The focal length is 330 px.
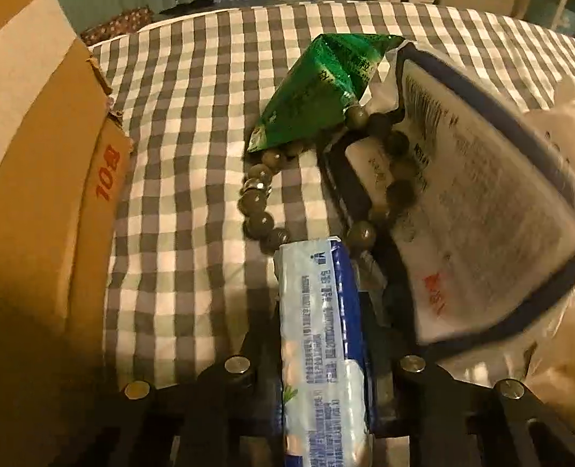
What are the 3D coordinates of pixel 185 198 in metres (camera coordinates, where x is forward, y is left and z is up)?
(0.154, 0.049, 0.016)

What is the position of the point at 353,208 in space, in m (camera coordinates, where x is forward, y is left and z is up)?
(0.138, -0.028, 0.010)

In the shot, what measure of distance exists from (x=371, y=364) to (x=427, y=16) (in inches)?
9.61

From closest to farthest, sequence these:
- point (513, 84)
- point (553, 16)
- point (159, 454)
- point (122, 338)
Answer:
1. point (159, 454)
2. point (122, 338)
3. point (513, 84)
4. point (553, 16)

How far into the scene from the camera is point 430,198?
4.71 inches

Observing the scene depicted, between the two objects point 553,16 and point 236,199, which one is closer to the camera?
point 236,199

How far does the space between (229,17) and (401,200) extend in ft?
0.629

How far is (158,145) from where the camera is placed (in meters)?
0.169

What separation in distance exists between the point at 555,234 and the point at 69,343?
0.159 metres

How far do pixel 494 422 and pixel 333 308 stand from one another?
0.048m

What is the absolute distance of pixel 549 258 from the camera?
0.221 feet

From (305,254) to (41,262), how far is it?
8.6 cm

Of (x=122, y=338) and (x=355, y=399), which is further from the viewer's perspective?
(x=122, y=338)

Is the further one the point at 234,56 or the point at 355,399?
the point at 234,56

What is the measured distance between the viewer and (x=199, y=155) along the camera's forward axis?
0.534ft

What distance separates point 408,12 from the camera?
195mm

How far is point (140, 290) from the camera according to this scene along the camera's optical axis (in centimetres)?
13.8

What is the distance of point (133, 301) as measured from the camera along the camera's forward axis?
135 millimetres

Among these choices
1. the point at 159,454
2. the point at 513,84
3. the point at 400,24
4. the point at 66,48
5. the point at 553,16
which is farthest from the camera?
the point at 553,16

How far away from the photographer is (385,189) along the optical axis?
0.133m

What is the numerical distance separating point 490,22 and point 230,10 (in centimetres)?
21.0

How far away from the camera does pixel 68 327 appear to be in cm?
9.8

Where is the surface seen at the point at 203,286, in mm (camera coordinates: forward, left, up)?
(135, 36, -22)
